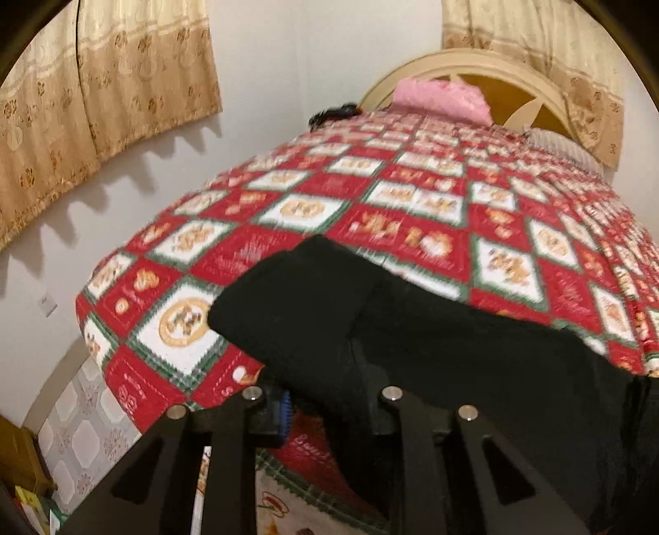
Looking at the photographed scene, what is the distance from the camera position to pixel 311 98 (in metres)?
1.623

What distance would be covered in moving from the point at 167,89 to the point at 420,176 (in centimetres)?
114.7

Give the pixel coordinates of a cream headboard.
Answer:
(473, 66)

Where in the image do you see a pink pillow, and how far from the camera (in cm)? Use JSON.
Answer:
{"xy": [440, 98], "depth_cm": 96.0}

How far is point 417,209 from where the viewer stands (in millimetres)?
300

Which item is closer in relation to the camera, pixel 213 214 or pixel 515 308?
pixel 515 308

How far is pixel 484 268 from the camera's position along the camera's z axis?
0.700 ft

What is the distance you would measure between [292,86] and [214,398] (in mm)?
2059

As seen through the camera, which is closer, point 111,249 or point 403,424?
point 403,424

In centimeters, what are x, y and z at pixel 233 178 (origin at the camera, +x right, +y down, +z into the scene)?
(-17.1, -19.9, 43.9)

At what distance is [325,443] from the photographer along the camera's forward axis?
122mm

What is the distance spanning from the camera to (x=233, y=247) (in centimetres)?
25.7

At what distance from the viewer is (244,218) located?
0.301m

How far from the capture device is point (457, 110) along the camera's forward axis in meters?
0.943

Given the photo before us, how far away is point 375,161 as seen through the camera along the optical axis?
44.0 cm

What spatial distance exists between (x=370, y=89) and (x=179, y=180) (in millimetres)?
1408

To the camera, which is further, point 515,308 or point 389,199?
point 389,199

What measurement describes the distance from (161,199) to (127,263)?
100.1 centimetres

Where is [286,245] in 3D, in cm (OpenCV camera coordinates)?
(-3.6, -3.6, 25.2)
